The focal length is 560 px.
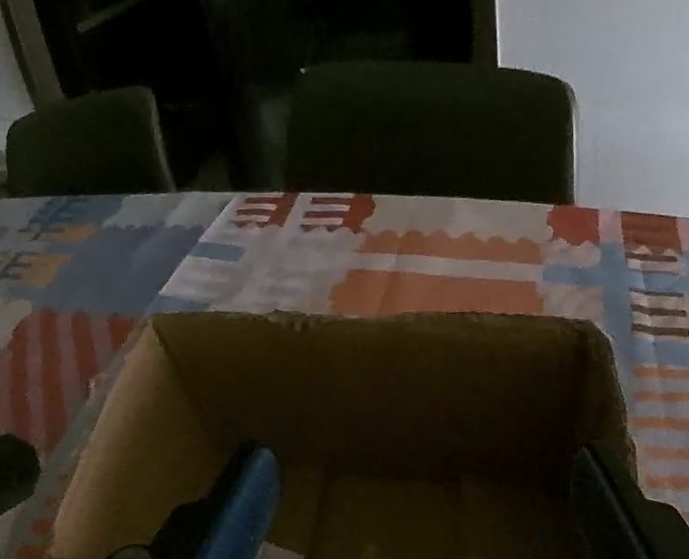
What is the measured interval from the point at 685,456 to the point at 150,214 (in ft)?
2.138

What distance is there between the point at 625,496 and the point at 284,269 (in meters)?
0.484

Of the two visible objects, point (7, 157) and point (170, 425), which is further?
point (7, 157)

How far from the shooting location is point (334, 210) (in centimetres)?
61.9

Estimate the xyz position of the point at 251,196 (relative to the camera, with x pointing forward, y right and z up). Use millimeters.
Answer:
(679, -116, 102)

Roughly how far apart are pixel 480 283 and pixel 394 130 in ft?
0.838

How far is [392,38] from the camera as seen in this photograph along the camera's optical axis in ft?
4.446

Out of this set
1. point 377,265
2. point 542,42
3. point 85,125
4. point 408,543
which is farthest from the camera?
point 542,42

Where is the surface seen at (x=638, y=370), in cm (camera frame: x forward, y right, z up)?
(38.1, 22.3, -6.9)

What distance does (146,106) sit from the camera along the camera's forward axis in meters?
0.797

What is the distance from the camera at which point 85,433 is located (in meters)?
0.436

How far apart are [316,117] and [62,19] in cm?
154.4

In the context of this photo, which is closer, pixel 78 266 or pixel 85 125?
pixel 78 266

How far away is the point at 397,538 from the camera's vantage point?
315 mm

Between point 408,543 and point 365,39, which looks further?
point 365,39

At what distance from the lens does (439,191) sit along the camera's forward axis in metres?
0.649

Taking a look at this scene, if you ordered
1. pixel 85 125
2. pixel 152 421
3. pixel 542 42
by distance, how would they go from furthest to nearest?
1. pixel 542 42
2. pixel 85 125
3. pixel 152 421

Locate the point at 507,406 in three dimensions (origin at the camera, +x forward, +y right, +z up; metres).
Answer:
(0.275, 0.083, -0.066)

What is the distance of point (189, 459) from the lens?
319 mm

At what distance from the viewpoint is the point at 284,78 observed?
1551 millimetres

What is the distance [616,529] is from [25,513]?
45.9 centimetres

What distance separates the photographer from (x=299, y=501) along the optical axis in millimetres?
345

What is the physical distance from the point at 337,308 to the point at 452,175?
241 millimetres
